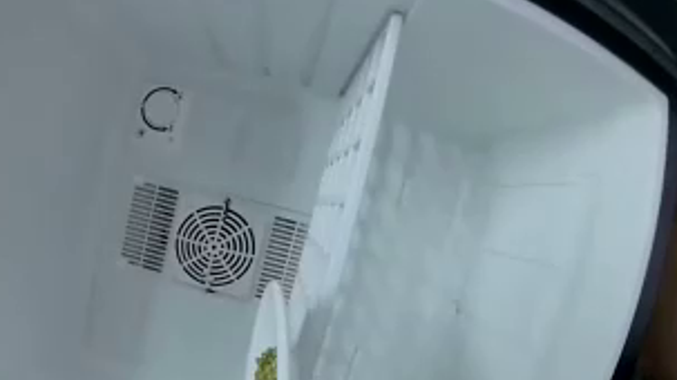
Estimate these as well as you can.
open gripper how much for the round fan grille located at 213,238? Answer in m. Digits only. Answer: 0.081
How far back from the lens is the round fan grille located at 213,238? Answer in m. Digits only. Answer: 0.330
